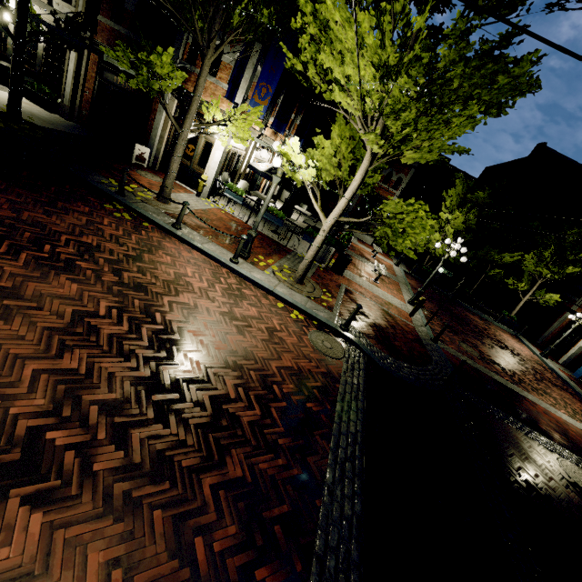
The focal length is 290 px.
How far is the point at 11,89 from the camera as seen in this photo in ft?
30.0

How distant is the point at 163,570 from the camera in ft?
8.34

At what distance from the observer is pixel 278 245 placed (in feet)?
40.0

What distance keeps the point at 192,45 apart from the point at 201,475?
47.4 feet

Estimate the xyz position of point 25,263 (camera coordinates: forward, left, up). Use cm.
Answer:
(482, 440, 46)

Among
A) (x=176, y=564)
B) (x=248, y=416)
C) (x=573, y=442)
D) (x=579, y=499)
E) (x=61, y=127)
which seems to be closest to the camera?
(x=176, y=564)

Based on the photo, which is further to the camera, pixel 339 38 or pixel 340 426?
pixel 339 38

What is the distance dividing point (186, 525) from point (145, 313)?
3357 millimetres

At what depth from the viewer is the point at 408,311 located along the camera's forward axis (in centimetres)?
1294

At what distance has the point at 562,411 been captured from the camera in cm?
1167

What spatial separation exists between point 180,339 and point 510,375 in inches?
549

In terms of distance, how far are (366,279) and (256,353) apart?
9.78 metres

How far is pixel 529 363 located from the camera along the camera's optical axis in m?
16.3

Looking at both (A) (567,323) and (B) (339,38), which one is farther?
(A) (567,323)

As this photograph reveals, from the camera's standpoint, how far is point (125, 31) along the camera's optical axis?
11.6 m

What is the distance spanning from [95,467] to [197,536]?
1235mm

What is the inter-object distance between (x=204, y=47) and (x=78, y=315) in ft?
26.8

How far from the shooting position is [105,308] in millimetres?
4797

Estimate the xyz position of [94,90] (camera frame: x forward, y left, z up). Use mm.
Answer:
(12758, 8631, 8791)

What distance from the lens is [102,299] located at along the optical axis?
4.94 metres

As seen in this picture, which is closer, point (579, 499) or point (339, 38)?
point (339, 38)

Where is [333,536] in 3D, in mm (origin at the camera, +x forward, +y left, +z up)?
(3451, -501, -2907)

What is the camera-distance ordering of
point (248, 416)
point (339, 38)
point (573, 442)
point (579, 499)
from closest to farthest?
point (248, 416)
point (339, 38)
point (579, 499)
point (573, 442)
